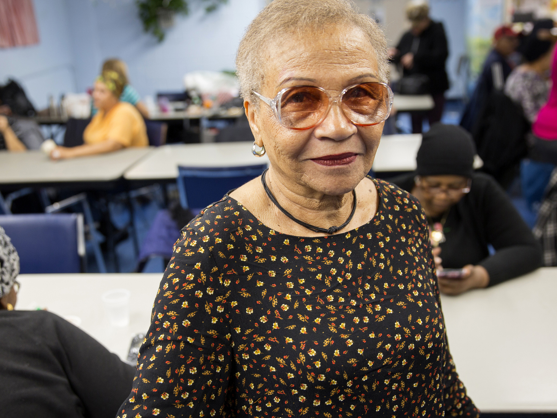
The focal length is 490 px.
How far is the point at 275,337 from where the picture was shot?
0.75 m

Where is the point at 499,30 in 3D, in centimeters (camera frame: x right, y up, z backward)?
(218, 176, -481)

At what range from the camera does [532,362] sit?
126cm

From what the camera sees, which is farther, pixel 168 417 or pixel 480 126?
pixel 480 126

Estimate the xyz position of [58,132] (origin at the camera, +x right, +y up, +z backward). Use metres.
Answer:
(-2.64, 0.92, -5.88)

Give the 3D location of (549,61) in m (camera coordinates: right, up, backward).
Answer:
(2.17, 1.18, -3.89)

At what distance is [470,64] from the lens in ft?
28.1

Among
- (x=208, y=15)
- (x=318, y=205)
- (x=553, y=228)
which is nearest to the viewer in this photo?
(x=318, y=205)

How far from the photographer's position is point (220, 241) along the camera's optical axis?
2.50ft

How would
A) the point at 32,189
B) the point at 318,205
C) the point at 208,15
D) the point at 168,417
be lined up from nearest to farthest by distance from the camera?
the point at 168,417
the point at 318,205
the point at 32,189
the point at 208,15

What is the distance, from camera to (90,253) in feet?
12.8

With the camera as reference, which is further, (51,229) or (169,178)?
(169,178)

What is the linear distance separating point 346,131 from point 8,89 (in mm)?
6068

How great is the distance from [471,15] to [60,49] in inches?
269

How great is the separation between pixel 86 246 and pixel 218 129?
1564 mm

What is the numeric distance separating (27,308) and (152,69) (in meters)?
6.96

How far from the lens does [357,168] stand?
78 centimetres

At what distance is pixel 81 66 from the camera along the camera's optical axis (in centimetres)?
803

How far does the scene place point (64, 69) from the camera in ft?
25.4

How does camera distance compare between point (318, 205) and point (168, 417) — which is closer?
point (168, 417)

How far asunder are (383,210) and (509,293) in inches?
35.2

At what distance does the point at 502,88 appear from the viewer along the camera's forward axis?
423 cm

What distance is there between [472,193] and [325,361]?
4.16ft
